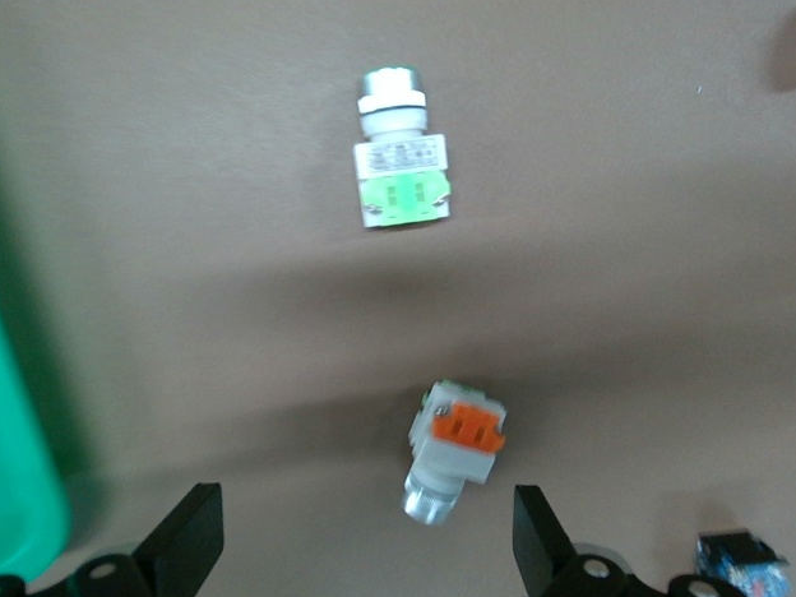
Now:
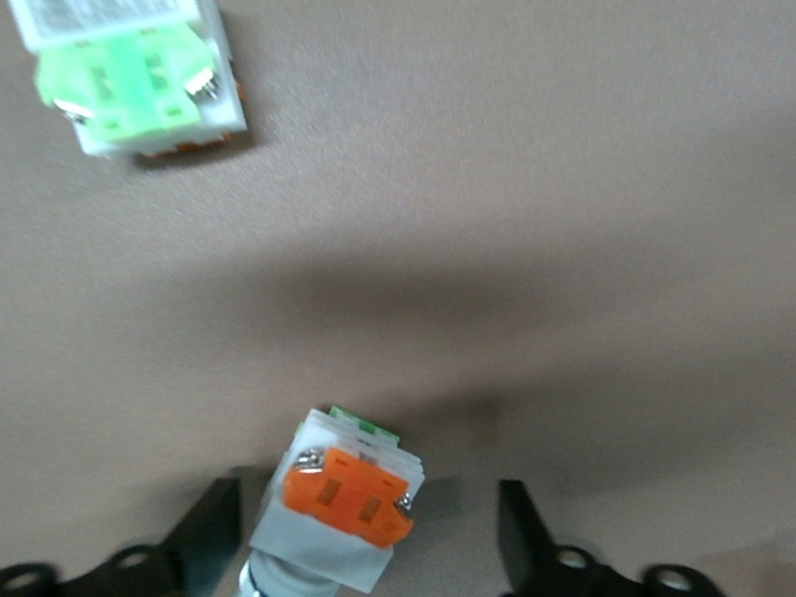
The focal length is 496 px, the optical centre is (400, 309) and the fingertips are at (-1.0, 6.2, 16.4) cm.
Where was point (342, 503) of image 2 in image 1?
[464, 433]
